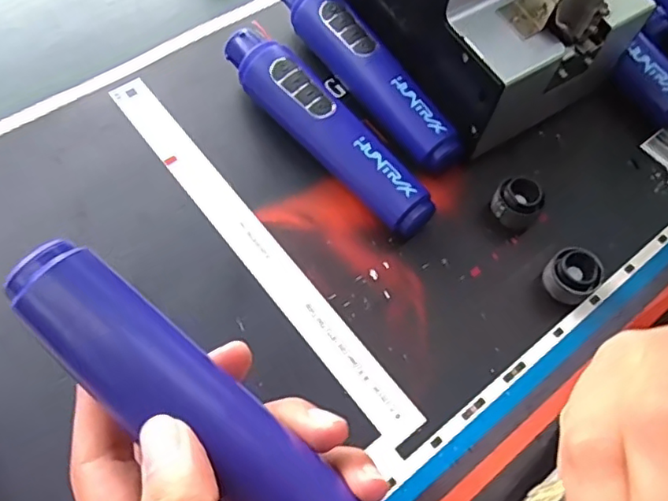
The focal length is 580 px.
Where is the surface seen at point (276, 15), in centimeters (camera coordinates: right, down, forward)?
(-4.2, -16.9, 42.1)

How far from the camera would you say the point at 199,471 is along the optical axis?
167 mm

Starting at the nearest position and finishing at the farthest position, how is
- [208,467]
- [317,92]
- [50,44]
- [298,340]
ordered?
[208,467], [298,340], [317,92], [50,44]

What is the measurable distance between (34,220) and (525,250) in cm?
30.0

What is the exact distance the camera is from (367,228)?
1.196 feet

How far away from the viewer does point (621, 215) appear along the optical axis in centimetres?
37.9

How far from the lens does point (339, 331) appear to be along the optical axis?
33.3 centimetres

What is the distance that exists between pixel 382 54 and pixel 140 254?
0.20m

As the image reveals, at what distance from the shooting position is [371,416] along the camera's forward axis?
31.4 cm

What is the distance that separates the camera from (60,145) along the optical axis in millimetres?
378

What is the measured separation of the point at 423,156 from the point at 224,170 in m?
0.13

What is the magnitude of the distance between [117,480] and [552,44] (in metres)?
0.31

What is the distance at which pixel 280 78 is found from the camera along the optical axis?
366mm

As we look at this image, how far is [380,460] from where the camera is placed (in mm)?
304

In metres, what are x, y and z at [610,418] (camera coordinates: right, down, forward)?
(0.061, 0.037, 0.129)

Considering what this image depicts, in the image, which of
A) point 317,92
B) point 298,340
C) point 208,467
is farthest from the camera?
point 317,92

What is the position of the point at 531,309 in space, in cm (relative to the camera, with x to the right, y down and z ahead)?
(11.7, 3.5, 34.6)

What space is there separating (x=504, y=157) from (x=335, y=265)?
13.9 centimetres

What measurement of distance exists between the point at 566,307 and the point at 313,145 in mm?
180

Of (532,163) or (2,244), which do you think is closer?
(2,244)

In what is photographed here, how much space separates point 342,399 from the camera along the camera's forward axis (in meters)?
0.32

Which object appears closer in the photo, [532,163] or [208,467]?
[208,467]
